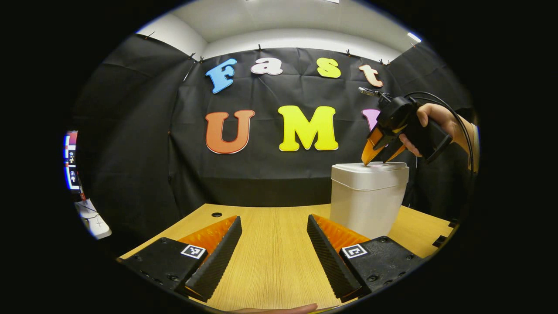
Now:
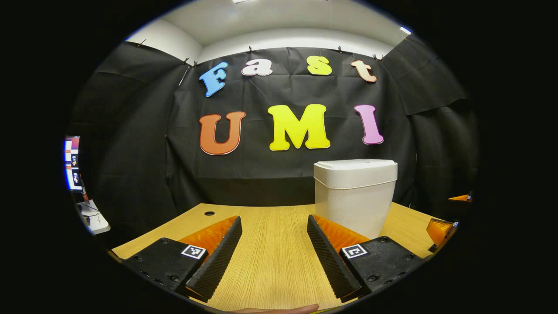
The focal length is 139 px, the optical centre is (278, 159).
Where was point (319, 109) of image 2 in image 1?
[329, 111]
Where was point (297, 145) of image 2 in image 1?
[306, 147]
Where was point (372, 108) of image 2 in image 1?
[378, 113]
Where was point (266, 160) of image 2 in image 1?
[275, 161]
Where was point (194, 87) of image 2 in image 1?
[200, 82]
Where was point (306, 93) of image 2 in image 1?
[316, 94]
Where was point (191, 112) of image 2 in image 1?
[197, 108]
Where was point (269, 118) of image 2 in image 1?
[279, 118]
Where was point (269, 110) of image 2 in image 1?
[279, 110]
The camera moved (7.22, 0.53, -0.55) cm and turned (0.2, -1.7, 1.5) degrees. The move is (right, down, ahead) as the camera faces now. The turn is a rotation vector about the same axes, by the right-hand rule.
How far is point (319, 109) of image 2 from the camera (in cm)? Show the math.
Same point in image 1: (329, 111)
Lens distortion: too large to triangulate
Depth ≈ 73.2 cm
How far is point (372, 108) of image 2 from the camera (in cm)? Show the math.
Same point in image 1: (378, 113)
Lens distortion: too large to triangulate
Depth ≈ 68.6 cm
